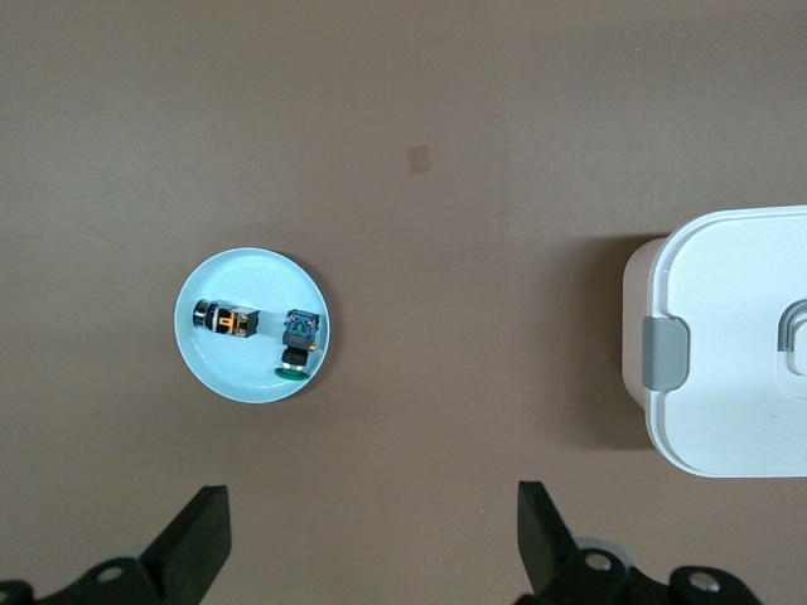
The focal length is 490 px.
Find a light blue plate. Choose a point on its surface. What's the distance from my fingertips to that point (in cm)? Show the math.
Where the fingertips would meet: pixel (376, 492), depth ≈ 16.4 cm
Light blue plate: pixel (256, 277), depth ≈ 58.2 cm
Ahead = object depth - fingertip depth = 58.2 - 16.4 = 41.8 cm
Right of the fingertips ≈ -16.9 cm
Down from the fingertips ≈ -9.8 cm
Total distance = √(ahead² + right² + down²) = √(41.8² + (-16.9)² + (-9.8)²) = 46.1 cm
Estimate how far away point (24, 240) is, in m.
0.591
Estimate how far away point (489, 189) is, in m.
0.557
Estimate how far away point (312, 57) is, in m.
0.547
